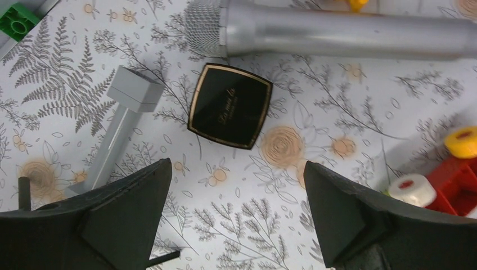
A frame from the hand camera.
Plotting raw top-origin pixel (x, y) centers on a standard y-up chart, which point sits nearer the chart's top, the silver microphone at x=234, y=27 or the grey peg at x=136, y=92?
the grey peg

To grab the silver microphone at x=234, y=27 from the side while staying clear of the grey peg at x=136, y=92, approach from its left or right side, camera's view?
right

